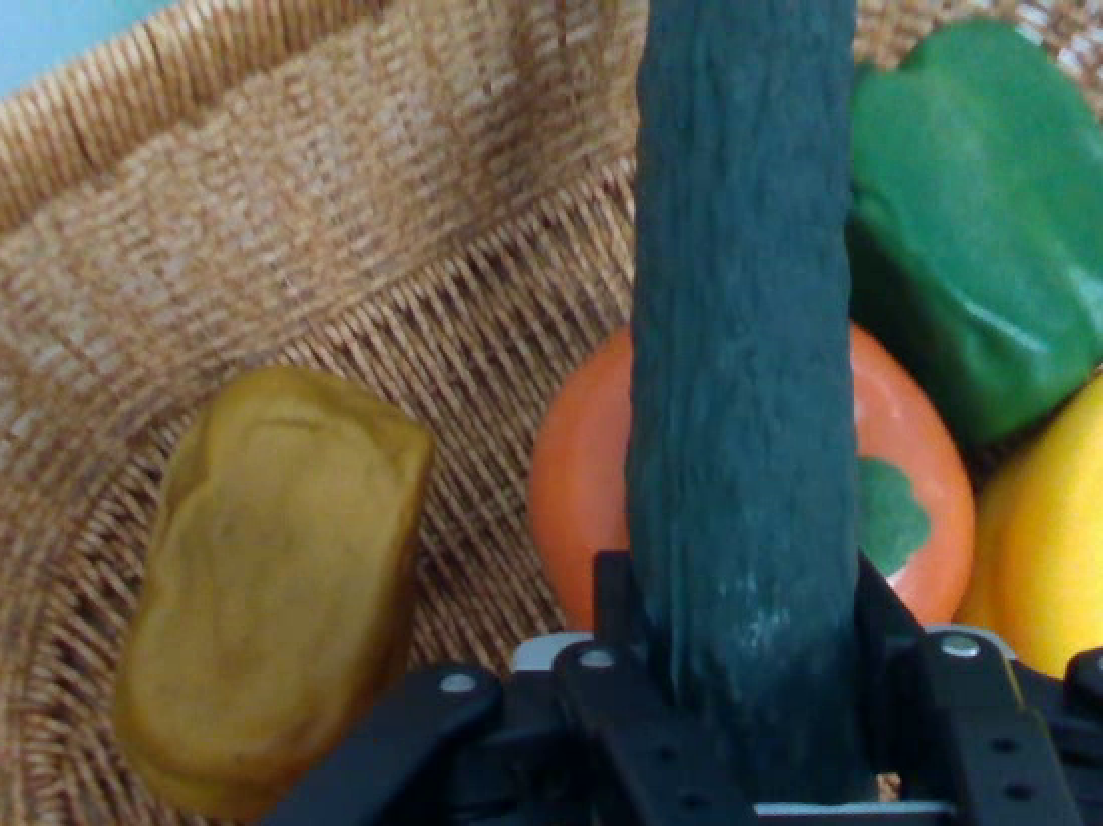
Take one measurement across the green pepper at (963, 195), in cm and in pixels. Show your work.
Real size ≈ 7.5 cm
Edge pixels: (899, 69), (1066, 396)
Size in pixels = √((1066 − 899)² + (396 − 69)²) = 367 px
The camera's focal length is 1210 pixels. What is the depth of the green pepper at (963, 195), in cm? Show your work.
Depth = focal length × real size / size in pixels = 1210 × 7.5 / 367 = 24.7 cm
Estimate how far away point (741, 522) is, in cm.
15.7
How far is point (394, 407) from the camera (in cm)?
25.6
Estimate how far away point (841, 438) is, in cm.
16.2
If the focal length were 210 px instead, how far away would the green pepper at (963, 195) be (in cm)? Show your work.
Depth = focal length × real size / size in pixels = 210 × 7.5 / 367 = 4.3 cm
